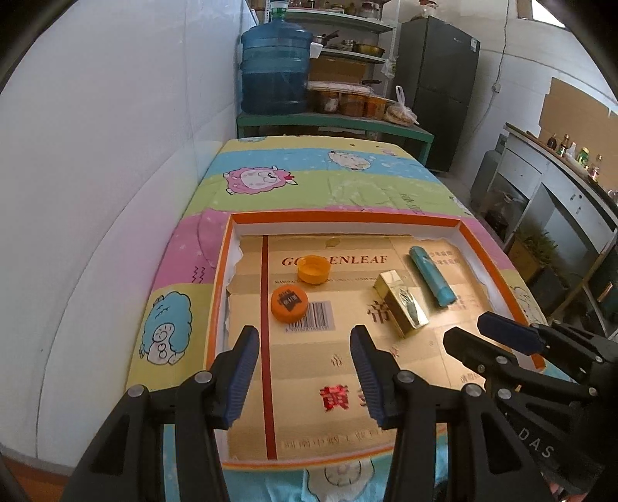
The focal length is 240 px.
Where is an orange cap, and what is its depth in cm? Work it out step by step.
Pixel: (288, 300)
Opposite edges: (289, 284), (289, 323)
Span in the image = 323 − 284 = 39 px
Real span ≈ 3.1 cm
Depth = focal length × real span / span in the image = 240 × 3.1 / 39 = 19.1 cm
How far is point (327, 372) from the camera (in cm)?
16.4
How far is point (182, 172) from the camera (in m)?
0.301
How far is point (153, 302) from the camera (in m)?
0.197
